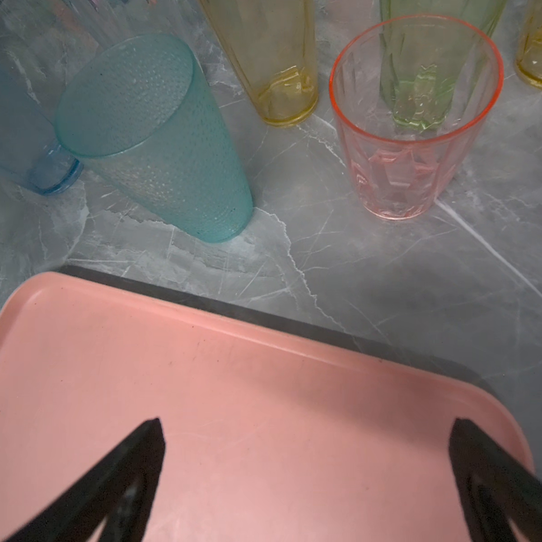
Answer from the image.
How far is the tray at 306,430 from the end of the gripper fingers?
Roughly 4.0 inches.

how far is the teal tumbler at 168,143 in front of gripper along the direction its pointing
Roughly 3.7 inches.

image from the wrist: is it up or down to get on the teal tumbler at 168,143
Up.

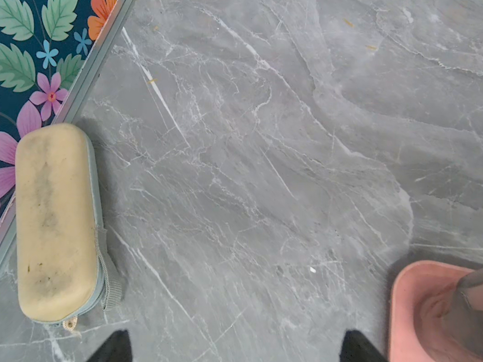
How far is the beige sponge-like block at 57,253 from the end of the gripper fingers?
Roughly 9.0 inches.

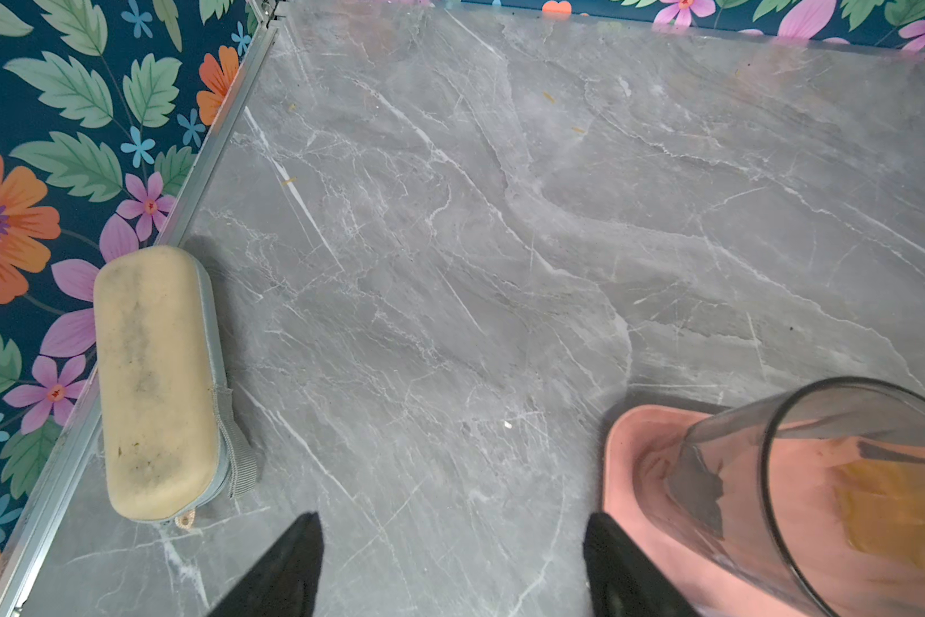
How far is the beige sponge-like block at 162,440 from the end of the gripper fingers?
Roughly 9.1 inches.

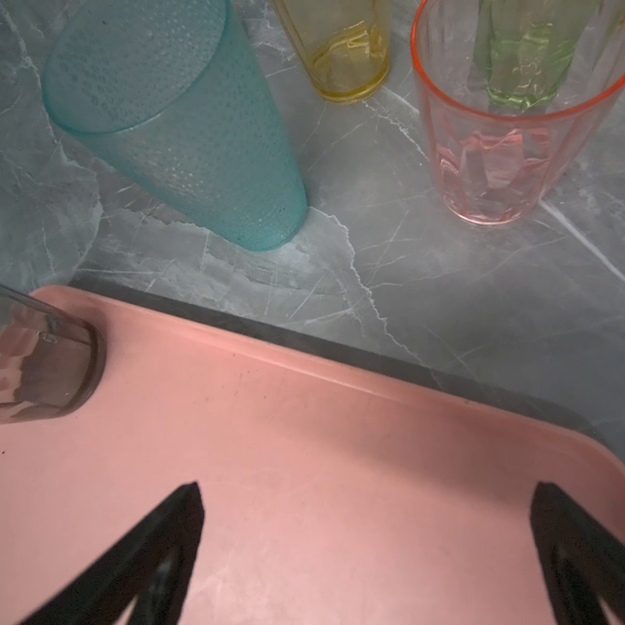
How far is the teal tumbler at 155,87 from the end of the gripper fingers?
Roughly 7.6 inches.

